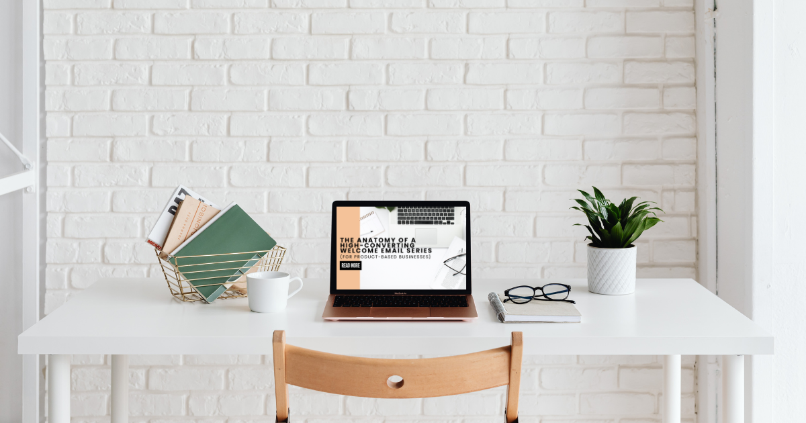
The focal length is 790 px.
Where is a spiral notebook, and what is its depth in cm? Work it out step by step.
Pixel: (533, 311)
Opposite edges: (490, 305), (581, 315)
Size in the image = √((581 − 490)² + (315 − 305)²) = 92 px
Physical size ≈ 18.1 cm
Distance from the camera = focal length × physical size / size in the image = 790 × 18.1 / 92 = 155.4 cm
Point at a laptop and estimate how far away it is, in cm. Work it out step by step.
Pixel: (399, 262)
Opposite edges: (330, 262), (469, 260)
Size in the image = √((469 − 330)² + (262 − 260)²) = 139 px
Physical size ≈ 29.6 cm
Distance from the camera = focal length × physical size / size in the image = 790 × 29.6 / 139 = 168.2 cm
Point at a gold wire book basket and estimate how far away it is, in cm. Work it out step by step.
Pixel: (213, 271)
Opposite edges: (166, 279), (282, 262)
Size in the image = √((282 − 166)² + (279 − 262)²) = 117 px
Physical size ≈ 25.0 cm
Distance from the camera = focal length × physical size / size in the image = 790 × 25.0 / 117 = 168.8 cm
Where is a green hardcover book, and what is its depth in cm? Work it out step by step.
Pixel: (221, 242)
Opposite edges: (186, 278), (256, 223)
Size in the image = √((256 − 186)² + (278 − 223)²) = 89 px
Physical size ≈ 18.9 cm
Distance from the camera = focal length × physical size / size in the image = 790 × 18.9 / 89 = 167.8 cm
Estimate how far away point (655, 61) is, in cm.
211.4
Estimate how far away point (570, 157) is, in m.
2.134
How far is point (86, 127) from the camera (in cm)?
212.3
